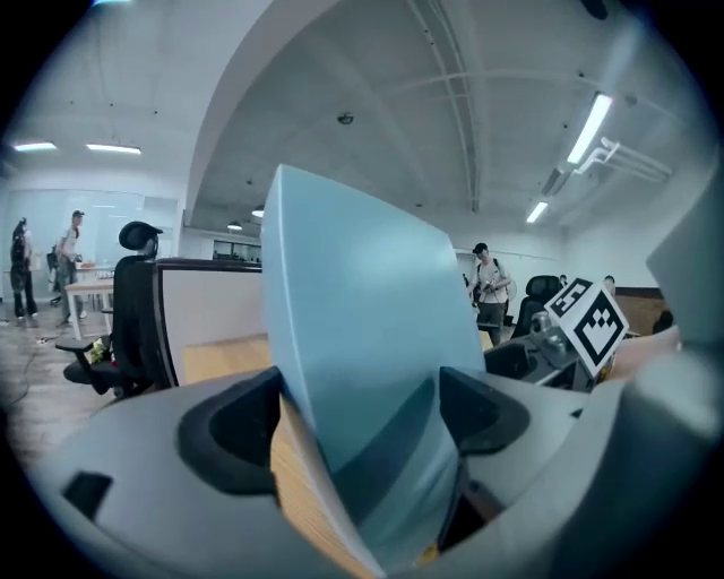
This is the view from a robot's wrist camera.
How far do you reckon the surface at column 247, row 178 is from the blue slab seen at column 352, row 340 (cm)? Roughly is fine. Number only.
525
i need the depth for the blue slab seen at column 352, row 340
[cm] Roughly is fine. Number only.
7
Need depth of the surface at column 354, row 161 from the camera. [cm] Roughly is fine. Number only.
320
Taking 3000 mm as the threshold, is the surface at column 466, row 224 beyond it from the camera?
Yes
